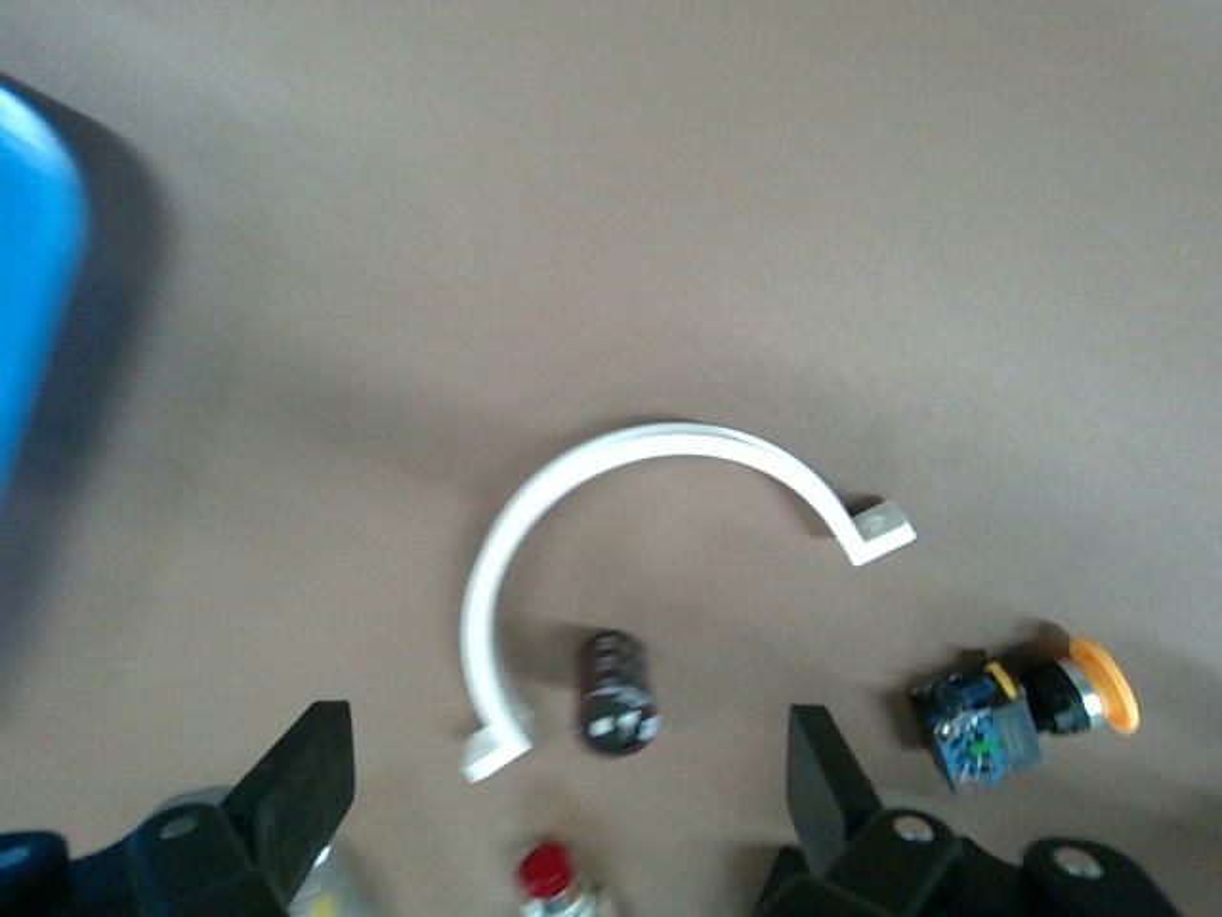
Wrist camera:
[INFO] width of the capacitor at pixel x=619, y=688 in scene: 2.7 centimeters
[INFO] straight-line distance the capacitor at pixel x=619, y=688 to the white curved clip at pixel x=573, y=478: 7.7 centimeters
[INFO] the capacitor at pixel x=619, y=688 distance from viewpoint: 26.5 centimeters
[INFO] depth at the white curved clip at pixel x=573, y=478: 26.6 centimeters
